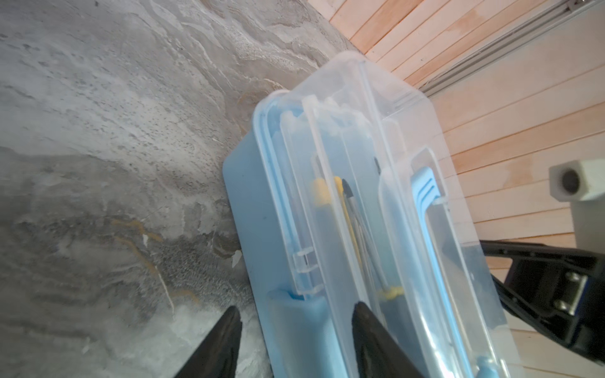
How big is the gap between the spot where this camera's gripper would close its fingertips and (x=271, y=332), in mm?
77

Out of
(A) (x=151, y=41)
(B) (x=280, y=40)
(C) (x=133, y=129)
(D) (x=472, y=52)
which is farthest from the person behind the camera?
(D) (x=472, y=52)

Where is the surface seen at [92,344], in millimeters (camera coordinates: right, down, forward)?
(-104, 71, 108)

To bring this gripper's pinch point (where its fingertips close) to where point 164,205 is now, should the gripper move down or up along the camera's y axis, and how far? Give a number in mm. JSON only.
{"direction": "up", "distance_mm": 44}

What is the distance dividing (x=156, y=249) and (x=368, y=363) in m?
0.132

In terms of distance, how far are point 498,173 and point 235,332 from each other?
745mm

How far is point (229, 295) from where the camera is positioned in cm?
15.8

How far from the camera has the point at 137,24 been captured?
0.162 m

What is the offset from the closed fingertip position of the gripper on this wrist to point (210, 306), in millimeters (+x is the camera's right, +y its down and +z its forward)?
(-59, 22, 54)

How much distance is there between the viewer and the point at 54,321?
0.102 metres

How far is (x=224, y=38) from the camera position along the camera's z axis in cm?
21.6

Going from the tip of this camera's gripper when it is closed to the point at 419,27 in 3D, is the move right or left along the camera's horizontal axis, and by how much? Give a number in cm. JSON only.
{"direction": "right", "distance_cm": 28.2}

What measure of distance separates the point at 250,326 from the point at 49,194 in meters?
0.143

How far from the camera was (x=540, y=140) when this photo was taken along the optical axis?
1.678 ft

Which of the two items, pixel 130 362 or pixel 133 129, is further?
pixel 133 129

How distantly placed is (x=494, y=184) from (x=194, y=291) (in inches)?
29.20

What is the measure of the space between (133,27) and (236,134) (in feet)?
0.333

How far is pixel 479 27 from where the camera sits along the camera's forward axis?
1.685 feet

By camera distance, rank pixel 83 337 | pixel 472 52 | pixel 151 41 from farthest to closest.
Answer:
pixel 472 52 → pixel 151 41 → pixel 83 337

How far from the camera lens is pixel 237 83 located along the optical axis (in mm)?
212

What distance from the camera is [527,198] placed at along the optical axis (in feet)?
1.719

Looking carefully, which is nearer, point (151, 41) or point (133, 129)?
point (133, 129)

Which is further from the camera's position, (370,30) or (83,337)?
(370,30)

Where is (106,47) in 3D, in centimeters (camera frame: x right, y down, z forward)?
(-13.0, -9.5, 14.5)

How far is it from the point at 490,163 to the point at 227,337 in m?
0.756

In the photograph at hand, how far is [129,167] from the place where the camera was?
13.7 cm

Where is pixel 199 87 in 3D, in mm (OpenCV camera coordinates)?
(-84, -88, 184)
